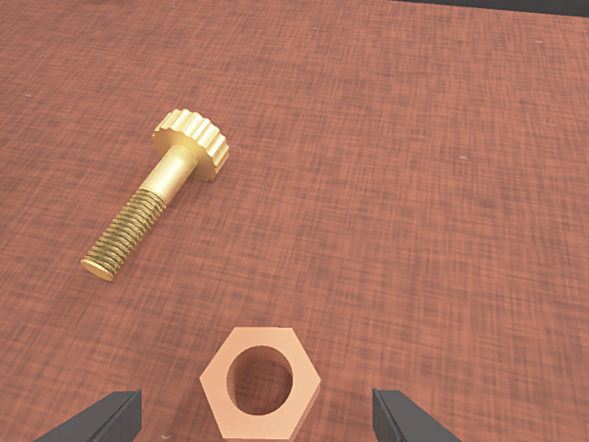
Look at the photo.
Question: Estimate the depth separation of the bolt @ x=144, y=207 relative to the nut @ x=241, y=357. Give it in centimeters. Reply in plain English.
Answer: Around 3.0cm deeper.

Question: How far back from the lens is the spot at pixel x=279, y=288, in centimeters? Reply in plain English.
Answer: Estimated at 18.9cm.

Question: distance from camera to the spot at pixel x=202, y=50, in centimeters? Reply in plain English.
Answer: 29.8cm from the camera.

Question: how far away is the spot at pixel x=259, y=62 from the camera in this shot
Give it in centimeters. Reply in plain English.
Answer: It's roughly 28.8cm from the lens.

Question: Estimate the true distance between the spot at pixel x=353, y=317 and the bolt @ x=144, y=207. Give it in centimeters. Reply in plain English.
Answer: Around 10.8cm.

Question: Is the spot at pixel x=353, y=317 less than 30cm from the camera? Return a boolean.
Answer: True

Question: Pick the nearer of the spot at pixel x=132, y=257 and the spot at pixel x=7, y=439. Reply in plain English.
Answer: the spot at pixel x=7, y=439

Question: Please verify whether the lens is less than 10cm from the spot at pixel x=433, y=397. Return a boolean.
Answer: False

